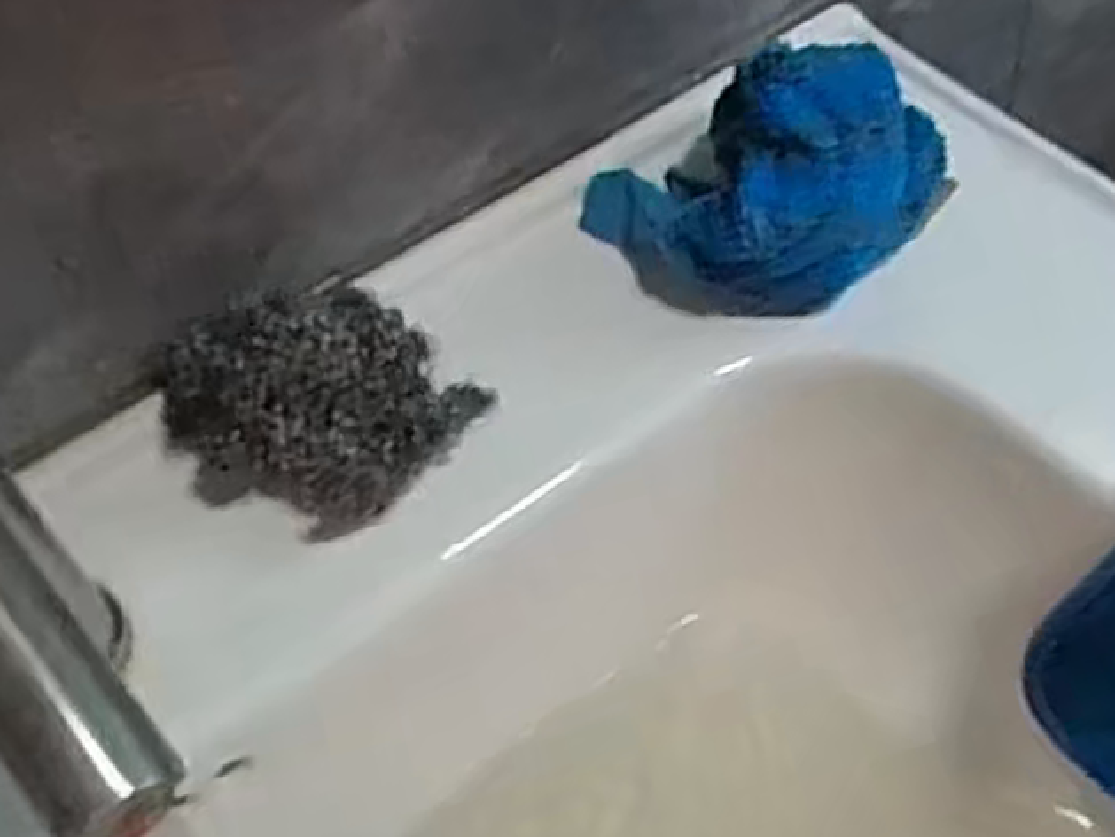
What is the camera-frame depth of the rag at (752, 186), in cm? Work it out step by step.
Opposite edges: (640, 284), (901, 83)
True size across the line of sight ≈ 12.0 cm
Size in pixels = √((901 − 640)² + (284 − 83)²) = 329 px
Focal length ≈ 1340 px
Distance from the camera = focal length × true size / size in pixels = 1340 × 12.0 / 329 = 48.9 cm
